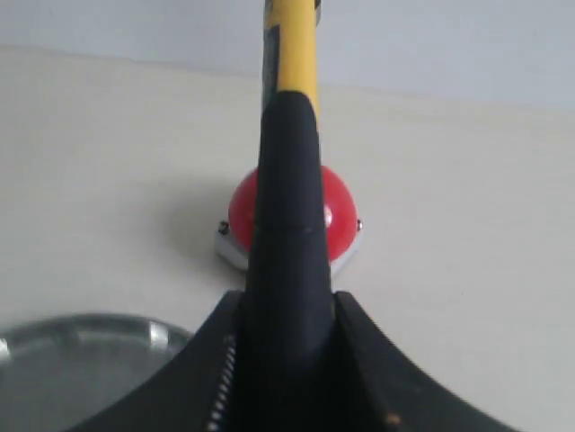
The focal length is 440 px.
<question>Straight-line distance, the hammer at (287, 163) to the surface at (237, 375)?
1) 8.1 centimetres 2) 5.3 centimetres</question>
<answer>2</answer>
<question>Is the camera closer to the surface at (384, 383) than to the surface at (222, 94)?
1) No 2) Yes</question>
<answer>2</answer>
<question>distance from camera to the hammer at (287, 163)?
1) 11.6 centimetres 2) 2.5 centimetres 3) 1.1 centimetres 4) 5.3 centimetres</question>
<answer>1</answer>
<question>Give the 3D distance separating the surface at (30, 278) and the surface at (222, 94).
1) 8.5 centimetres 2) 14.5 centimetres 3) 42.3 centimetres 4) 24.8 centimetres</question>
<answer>4</answer>
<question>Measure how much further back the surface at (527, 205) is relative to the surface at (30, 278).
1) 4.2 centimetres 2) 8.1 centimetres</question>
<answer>2</answer>
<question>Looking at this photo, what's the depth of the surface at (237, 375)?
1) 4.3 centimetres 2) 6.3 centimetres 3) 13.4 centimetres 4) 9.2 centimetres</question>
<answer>4</answer>
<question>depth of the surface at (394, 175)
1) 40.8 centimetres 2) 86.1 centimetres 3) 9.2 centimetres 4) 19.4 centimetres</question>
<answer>1</answer>
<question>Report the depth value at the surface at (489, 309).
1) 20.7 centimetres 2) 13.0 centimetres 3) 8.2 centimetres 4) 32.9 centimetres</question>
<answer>4</answer>
